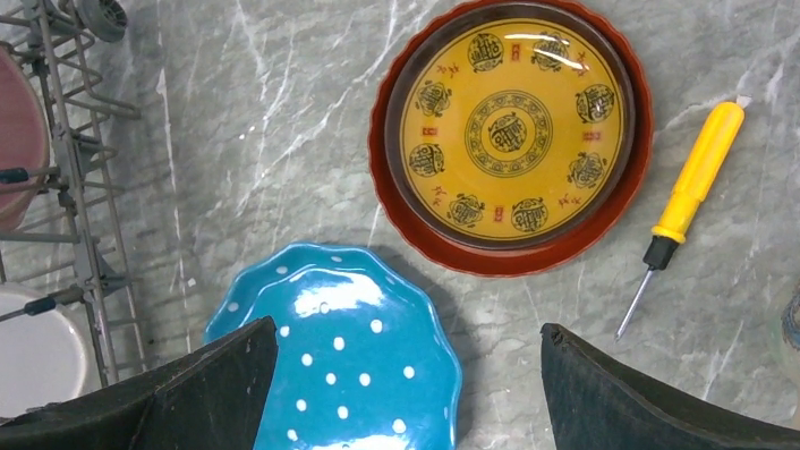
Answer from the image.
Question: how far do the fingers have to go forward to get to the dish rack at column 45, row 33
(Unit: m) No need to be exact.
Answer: 0.25m

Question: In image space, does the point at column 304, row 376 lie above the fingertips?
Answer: no

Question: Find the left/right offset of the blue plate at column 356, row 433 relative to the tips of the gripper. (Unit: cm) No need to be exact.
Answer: 4cm left

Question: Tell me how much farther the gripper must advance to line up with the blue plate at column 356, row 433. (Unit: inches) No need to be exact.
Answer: 2in

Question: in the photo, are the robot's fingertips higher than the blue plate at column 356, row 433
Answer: yes

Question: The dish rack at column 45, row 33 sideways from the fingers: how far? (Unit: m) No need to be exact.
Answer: 0.25m left

